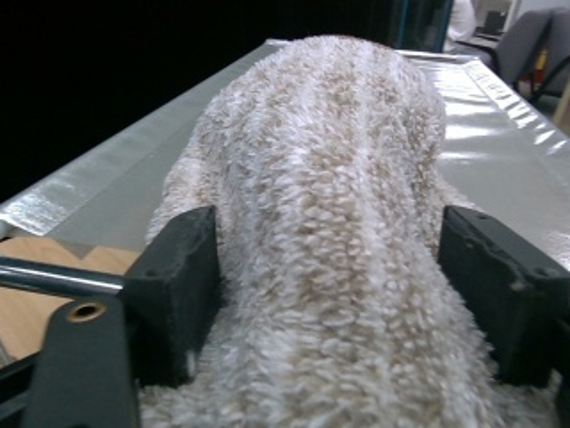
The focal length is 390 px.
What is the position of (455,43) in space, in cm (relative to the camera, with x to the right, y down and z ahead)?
(132.3, -132.5, 295.5)

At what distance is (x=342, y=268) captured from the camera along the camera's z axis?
0.072 m

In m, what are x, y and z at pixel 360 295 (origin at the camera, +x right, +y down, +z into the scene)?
(0.014, 0.015, 0.070)

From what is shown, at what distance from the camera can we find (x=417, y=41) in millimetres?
1812

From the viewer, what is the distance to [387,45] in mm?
1462

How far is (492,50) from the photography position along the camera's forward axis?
2845 millimetres

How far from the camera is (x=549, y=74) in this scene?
2923 millimetres

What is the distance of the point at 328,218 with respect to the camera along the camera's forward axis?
77 mm

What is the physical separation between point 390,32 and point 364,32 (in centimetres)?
12.6

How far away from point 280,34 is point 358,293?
62.97 inches

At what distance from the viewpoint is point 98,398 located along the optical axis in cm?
5.3

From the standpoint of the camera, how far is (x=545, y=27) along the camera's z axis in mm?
2869

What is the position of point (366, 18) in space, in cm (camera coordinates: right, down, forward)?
(28.9, -69.5, 136.3)

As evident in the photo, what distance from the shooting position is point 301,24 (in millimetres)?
1511
